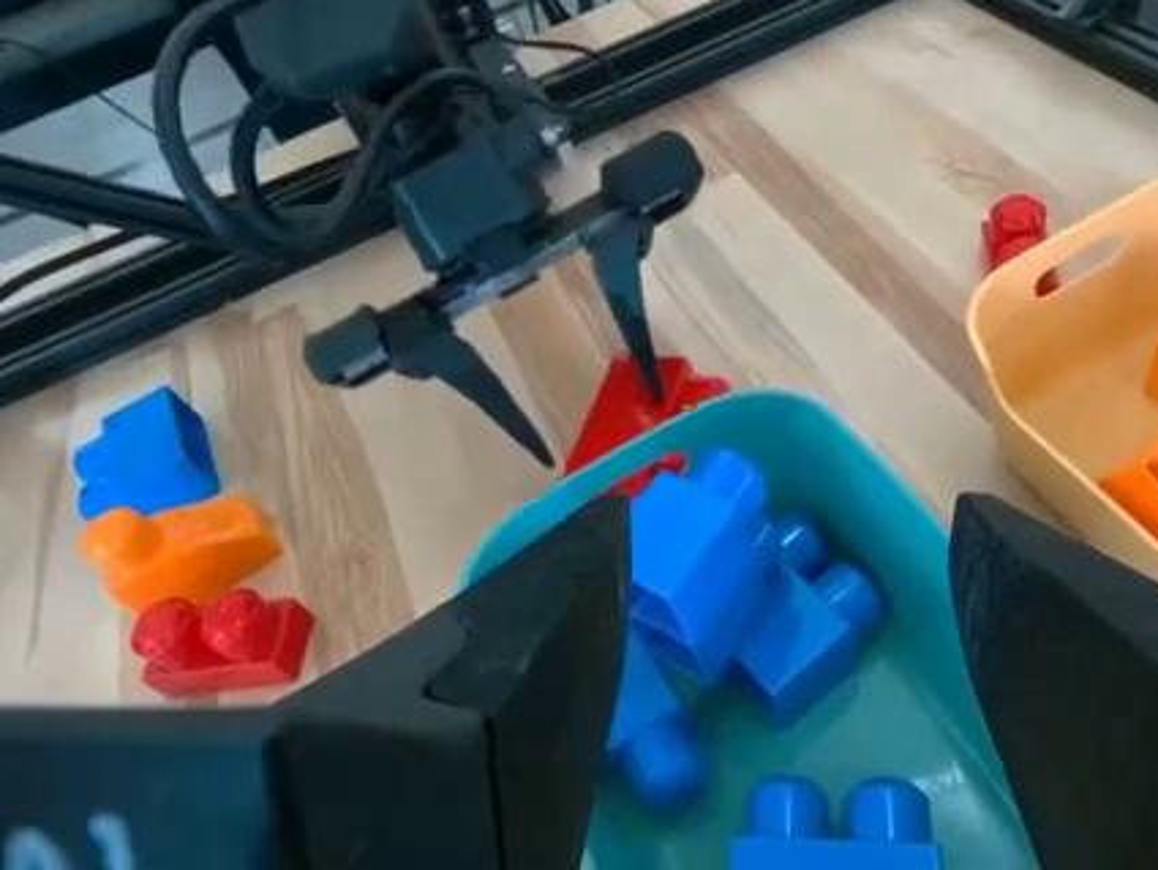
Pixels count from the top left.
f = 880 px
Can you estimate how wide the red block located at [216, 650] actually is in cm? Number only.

3.9

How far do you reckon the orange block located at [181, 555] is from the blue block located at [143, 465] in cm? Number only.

8.0

